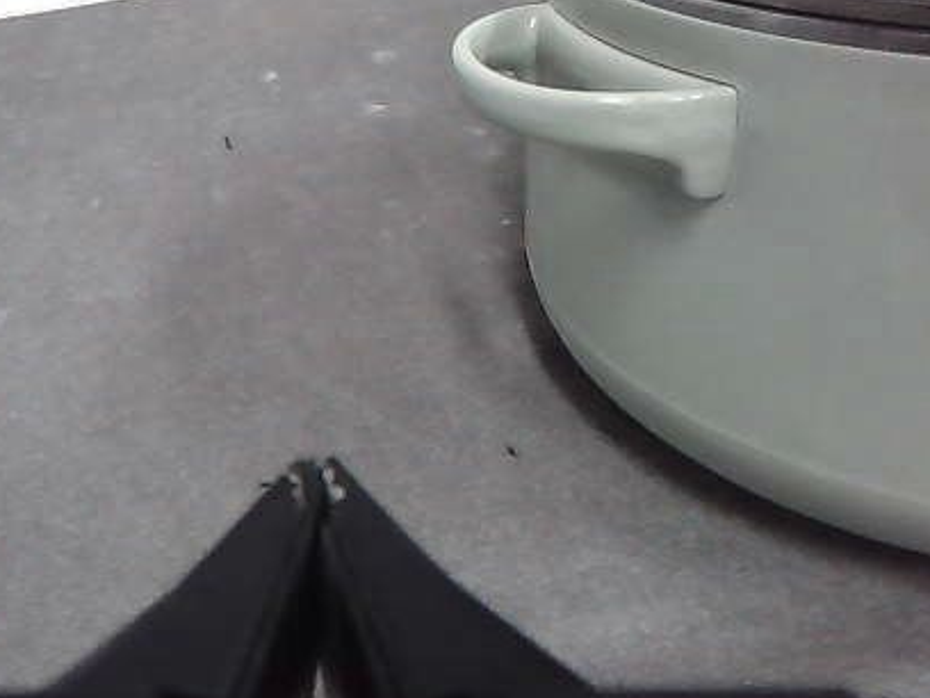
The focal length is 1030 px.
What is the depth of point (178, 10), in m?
0.72
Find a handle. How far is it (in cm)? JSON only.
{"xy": [630, 106], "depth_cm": 21.1}
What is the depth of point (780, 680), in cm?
23.2
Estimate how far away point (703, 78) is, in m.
0.21
